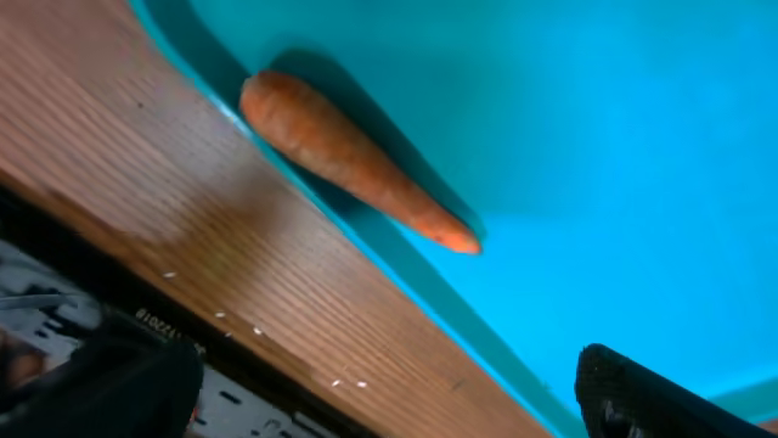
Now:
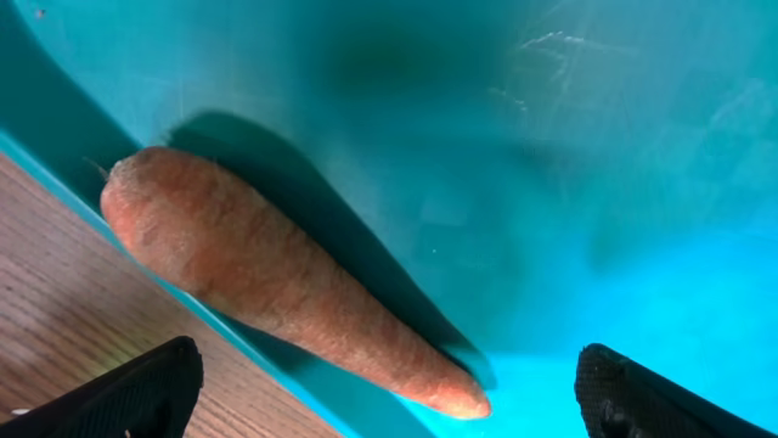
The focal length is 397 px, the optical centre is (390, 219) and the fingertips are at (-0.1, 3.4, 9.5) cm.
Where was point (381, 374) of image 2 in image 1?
[401, 209]
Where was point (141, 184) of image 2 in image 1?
[263, 87]
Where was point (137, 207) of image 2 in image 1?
[262, 99]
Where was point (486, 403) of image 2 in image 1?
[478, 244]
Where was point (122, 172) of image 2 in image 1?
[251, 82]
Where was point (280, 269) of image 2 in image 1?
[339, 135]
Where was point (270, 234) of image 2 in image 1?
[332, 116]
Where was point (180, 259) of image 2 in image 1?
[285, 129]
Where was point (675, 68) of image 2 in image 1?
out of view
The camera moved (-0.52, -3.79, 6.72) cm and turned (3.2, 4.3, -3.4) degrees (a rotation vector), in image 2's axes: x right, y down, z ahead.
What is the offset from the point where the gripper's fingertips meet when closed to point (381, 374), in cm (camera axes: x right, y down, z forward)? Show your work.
Match in image 1: (401, 209)
Lens distortion: small
Corrected for the turn = (401, 209) rotated by (-3.2, -4.3, 3.4) degrees = (371, 231)
Parallax in y = 231 - 374 = -143 px
Pixels from centre = 231 - 219 = 12 px
Depth = (focal length × move down - pixels from centre × move ahead) / parallax = (397 × (-3.79) - 12 × 6.72) / (-143) = (-1504.63 - 80.64) / (-143) = -1585.27 / (-143) = 11.1 cm
Right of the camera = (x - centre x) × depth / focal length = (381 - 390) × 11.1 / 397 = -0.3 cm
Down from the camera = (y - centre y) × depth / focal length = (374 - 219) × 11.1 / 397 = 4.3 cm
From the fingertips = (right, down, depth) - fingertips = (-0.3, 4.3, 11.1) - (-0.1, 3.4, 9.5) = (-0.2, 0.9, 1.6) cm
Is that point where the fingertips would close? maybe
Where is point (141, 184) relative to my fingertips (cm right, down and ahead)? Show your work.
Match in image 1: (263, 87)
Lens distortion: small
Corrected for the turn = (263, 87) rotated by (-3.2, -4.3, 3.4) degrees = (239, 100)
Parallax in x = 239 - 141 = 98 px
Pixels from centre = 239 - 390 = -151 px
Depth = (focal length × move right - pixels from centre × move ahead) / parallax = (397 × (-0.52) - (-151) × 6.72) / 98 = (-206.44 - (-1014.72)) / 98 = 808.28 / 98 = 8.2 cm
Right of the camera = (x - centre x) × depth / focal length = (141 - 390) × 8.2 / 397 = -5.1 cm
Down from the camera = (y - centre y) × depth / focal length = (184 - 219) × 8.2 / 397 = -0.7 cm
From the fingertips = (right, down, depth) - fingertips = (-5.1, -0.7, 8.2) - (-0.1, 3.4, 9.5) = (-5.0, -4.1, -1.3) cm
Is that point where the fingertips would close? no
